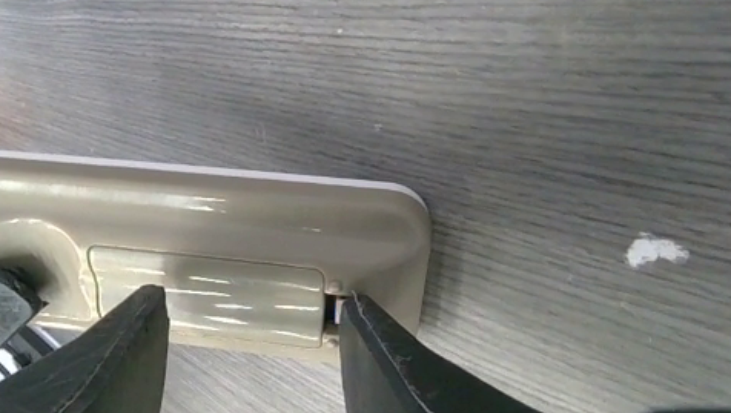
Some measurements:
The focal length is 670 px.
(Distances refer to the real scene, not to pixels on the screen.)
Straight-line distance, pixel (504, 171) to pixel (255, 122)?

Somewhere around 3.1 in.

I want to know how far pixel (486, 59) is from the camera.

It's 5.2 in away.

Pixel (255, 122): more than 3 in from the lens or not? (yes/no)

Yes.

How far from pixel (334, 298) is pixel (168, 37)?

Best guess: 4.1 in.

